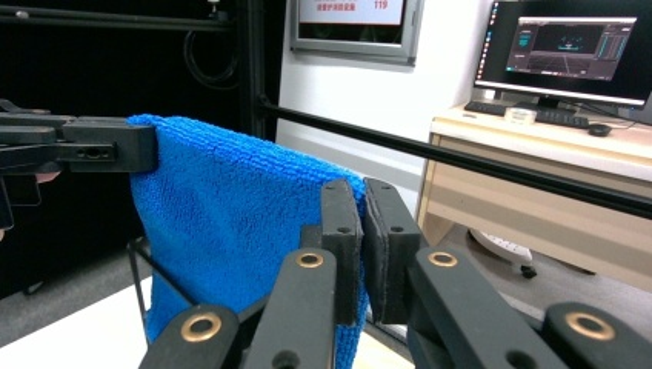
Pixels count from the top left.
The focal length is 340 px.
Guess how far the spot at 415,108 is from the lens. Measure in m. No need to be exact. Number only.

1.30

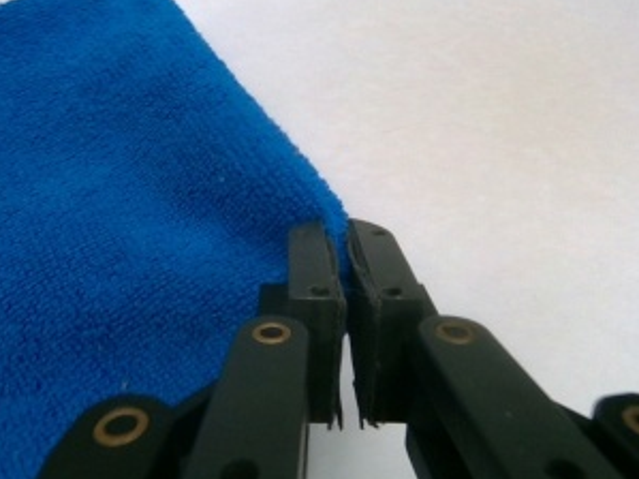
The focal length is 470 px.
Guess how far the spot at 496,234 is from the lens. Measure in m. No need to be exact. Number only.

0.17

